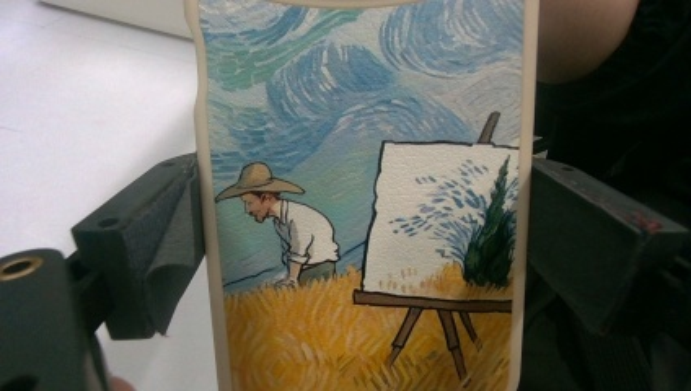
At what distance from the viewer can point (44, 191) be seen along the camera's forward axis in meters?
0.177

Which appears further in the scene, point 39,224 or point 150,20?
point 150,20

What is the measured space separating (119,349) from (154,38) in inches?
10.63

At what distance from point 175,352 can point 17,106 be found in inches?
7.62

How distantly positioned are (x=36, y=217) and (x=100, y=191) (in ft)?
0.092

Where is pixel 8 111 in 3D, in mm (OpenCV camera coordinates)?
(-203, -52, 210)

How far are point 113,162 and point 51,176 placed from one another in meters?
0.029

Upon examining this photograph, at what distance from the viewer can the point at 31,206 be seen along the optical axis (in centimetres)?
17.0

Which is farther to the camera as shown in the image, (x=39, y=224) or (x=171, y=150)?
(x=171, y=150)

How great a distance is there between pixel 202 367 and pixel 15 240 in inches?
4.17

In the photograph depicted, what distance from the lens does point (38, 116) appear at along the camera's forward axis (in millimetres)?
211

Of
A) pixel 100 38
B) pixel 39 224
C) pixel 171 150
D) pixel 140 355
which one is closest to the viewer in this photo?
pixel 140 355

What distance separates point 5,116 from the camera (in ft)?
0.678

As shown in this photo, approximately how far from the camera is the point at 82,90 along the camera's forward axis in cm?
23.7

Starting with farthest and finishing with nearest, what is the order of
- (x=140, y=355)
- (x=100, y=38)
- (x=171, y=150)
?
1. (x=100, y=38)
2. (x=171, y=150)
3. (x=140, y=355)

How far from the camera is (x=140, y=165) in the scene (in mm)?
201

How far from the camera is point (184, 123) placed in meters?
0.234

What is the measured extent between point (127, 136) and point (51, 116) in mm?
48

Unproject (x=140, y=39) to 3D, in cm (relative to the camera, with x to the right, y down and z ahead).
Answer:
(-17.5, -13.4, 29.6)

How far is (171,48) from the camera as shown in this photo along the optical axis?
0.973 feet

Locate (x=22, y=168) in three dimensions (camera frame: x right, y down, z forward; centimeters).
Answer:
(-17.1, -1.5, 18.4)

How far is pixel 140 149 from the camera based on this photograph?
210mm
